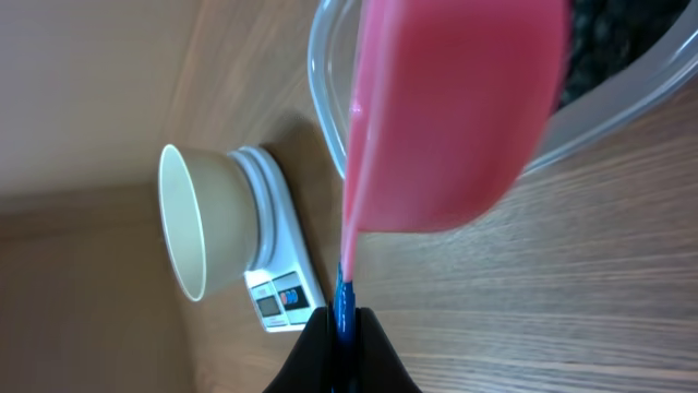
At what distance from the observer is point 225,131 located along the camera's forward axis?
516 millimetres

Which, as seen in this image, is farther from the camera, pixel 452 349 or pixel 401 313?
pixel 401 313

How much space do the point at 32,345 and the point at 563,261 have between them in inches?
44.42

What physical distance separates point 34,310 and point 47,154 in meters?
0.403

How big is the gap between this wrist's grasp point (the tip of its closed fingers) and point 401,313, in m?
0.194

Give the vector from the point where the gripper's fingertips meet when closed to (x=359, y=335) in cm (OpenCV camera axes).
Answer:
(0.3, -0.5, -1.9)

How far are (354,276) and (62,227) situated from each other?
3.245ft

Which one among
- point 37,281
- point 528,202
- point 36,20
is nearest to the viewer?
point 528,202

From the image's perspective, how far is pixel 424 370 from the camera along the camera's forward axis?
0.263m

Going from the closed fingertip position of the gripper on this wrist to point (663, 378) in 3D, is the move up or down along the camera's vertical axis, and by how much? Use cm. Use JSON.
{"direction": "down", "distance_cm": 4.3}

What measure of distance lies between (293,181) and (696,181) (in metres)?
0.307

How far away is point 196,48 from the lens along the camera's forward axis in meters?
0.562

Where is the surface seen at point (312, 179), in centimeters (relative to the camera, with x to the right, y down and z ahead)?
(-3.2, -1.6, 34.6)

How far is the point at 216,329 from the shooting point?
71.6 cm

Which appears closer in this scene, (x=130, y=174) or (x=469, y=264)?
(x=469, y=264)

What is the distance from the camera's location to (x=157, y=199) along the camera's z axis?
40.93 inches

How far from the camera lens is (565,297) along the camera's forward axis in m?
0.177

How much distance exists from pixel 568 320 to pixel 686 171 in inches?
3.37

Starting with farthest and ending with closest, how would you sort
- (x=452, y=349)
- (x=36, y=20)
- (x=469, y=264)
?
(x=36, y=20), (x=452, y=349), (x=469, y=264)

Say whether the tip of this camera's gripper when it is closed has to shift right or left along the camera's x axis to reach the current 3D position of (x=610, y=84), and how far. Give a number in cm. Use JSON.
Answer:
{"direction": "right", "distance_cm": 7.3}

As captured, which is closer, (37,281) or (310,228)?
(310,228)

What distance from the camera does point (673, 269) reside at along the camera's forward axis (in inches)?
5.61

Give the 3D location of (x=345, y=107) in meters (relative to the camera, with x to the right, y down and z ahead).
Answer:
(0.000, -0.049, 0.195)

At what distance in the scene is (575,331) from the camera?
0.176 meters

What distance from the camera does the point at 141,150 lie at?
87.1 centimetres

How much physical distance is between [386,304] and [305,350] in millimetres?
230

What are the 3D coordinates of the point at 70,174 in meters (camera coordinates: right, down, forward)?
(-0.682, -0.054, 0.868)
